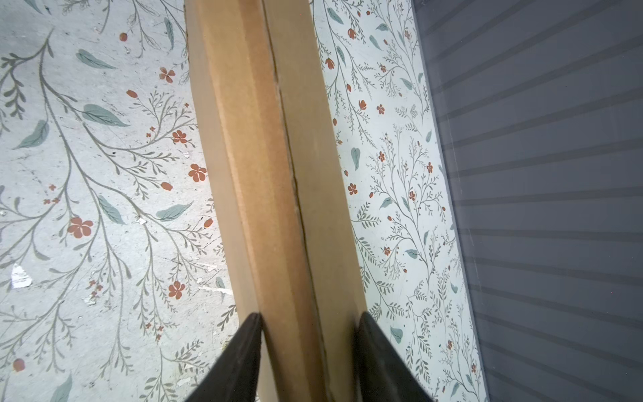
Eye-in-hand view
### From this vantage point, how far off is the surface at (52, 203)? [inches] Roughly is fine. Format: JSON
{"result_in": 7}

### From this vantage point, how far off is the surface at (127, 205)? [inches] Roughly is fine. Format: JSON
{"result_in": 8}

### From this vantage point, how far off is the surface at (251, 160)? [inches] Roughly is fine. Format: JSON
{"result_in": 3}

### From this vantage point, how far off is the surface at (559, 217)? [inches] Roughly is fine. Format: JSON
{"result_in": 14}

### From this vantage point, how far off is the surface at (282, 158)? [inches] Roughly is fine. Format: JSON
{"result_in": 3}

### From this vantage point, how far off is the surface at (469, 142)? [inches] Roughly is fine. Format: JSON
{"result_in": 17}

